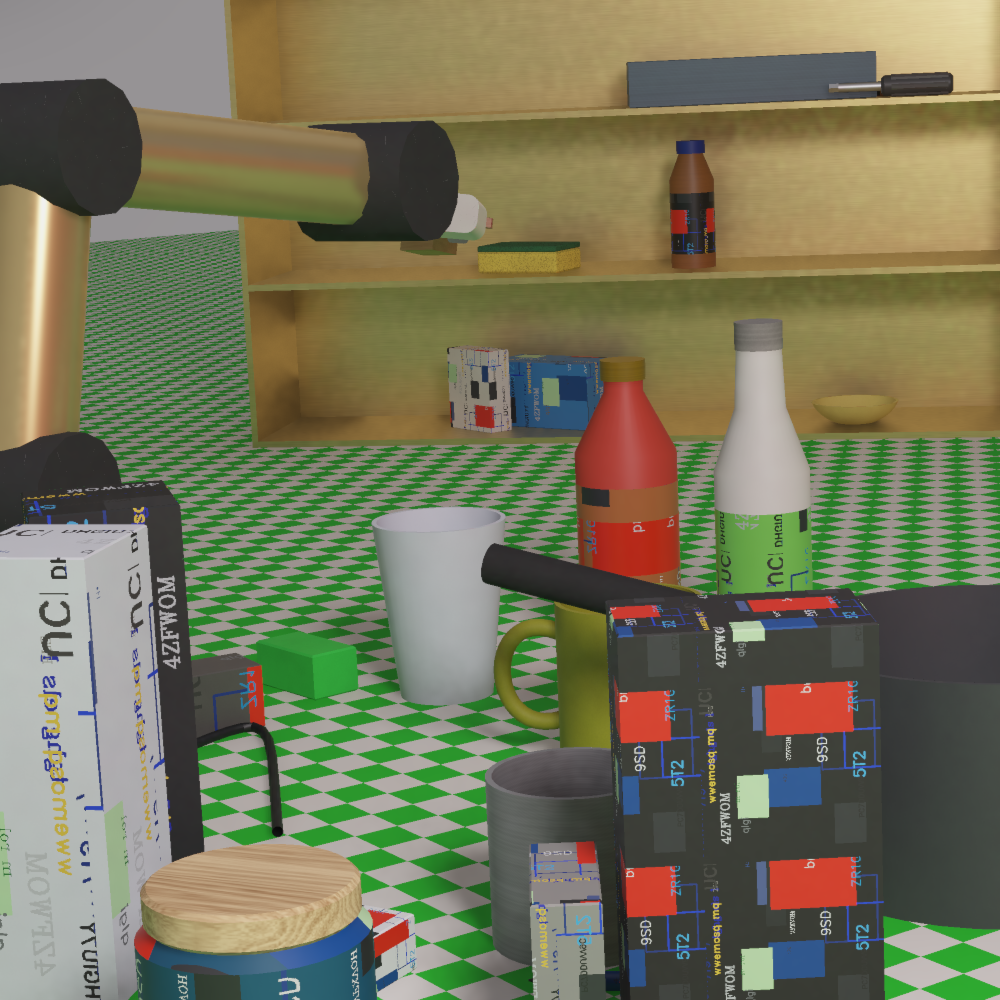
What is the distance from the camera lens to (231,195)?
5.193 feet

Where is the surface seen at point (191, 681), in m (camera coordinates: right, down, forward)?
(-0.146, 0.086, 1.110)

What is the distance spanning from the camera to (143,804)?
1041 millimetres

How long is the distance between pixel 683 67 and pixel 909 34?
0.895 ft

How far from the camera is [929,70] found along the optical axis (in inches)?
98.50

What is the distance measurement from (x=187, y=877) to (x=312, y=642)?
2.181 ft

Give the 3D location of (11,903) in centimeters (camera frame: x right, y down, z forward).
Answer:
(-21.1, 17.4, 101.6)

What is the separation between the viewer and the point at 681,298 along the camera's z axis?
2597 mm

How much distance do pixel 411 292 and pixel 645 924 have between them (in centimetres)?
179.4

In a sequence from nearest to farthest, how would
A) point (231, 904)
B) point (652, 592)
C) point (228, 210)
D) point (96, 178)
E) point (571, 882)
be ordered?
1. point (231, 904)
2. point (571, 882)
3. point (652, 592)
4. point (96, 178)
5. point (228, 210)

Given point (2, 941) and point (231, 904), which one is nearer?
point (231, 904)

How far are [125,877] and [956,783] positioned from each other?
37.0 centimetres

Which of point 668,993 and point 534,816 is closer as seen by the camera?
point 668,993

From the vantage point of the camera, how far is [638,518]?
1527 mm

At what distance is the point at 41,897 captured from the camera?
3.320ft

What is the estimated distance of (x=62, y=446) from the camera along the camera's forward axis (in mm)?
1460

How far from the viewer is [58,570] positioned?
3.219ft
